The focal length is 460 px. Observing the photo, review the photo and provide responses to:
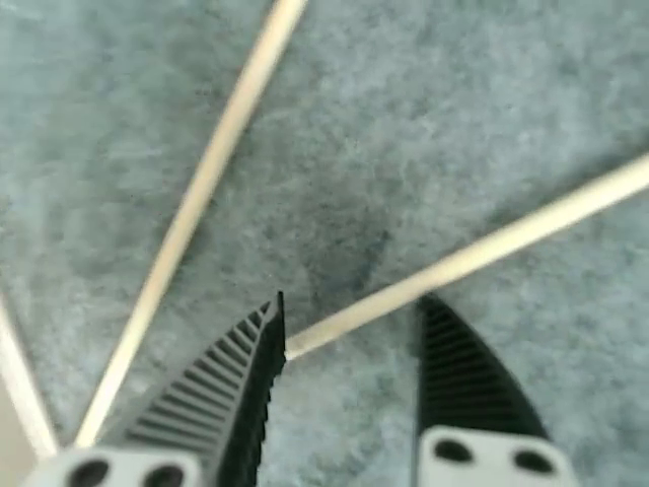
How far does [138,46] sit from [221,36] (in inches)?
0.91

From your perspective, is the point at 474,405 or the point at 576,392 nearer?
the point at 474,405

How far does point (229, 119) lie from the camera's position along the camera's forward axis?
0.389ft

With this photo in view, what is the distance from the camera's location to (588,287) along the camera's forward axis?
114mm

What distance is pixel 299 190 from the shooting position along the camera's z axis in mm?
122

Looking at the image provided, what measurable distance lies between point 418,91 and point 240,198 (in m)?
0.054

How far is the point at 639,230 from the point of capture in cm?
10.7

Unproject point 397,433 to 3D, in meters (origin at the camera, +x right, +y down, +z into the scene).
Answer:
(0.022, 0.057, 0.140)

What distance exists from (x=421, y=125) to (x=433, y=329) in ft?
0.161

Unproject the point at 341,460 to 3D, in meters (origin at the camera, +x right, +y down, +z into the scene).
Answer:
(0.005, 0.068, 0.148)

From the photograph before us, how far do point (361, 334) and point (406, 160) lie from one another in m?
0.050

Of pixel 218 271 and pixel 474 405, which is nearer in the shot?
pixel 474 405

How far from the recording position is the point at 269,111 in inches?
4.61

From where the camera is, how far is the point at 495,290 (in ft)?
0.390

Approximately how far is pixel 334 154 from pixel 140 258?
68 millimetres

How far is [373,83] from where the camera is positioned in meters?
0.110

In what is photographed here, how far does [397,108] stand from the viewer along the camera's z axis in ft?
0.363

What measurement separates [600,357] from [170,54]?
136 mm

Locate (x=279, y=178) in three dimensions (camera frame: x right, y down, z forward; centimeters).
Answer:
(-1.2, -1.8, 12.2)

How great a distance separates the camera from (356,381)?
13.7 centimetres

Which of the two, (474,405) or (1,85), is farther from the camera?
(1,85)
